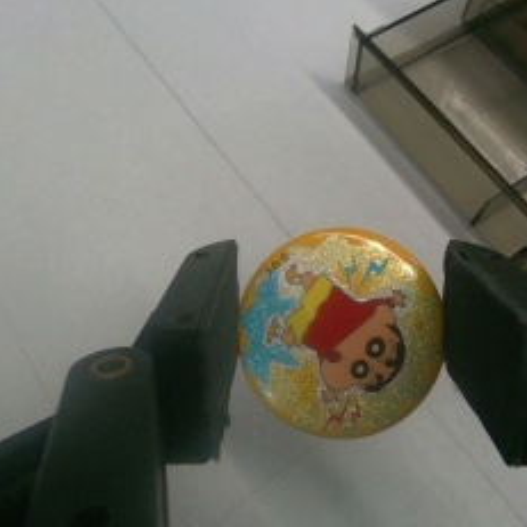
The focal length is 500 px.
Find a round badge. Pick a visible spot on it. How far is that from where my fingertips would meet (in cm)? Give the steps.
Where the fingertips would meet: at (337, 281), depth ≈ 11.2 cm
Round badge: at (341, 322), depth ≈ 8.5 cm
Ahead = object depth - fingertip depth = 8.5 - 11.2 = -2.7 cm
Right of the fingertips ≈ -0.1 cm
Down from the fingertips ≈ 0.6 cm
Straight-line distance = sqrt(ahead^2 + right^2 + down^2) = sqrt((-2.7)^2 + (-0.1)^2 + 0.6^2) = 2.8 cm
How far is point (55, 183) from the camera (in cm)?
18.0
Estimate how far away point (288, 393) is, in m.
0.085
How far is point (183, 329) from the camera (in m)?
0.070
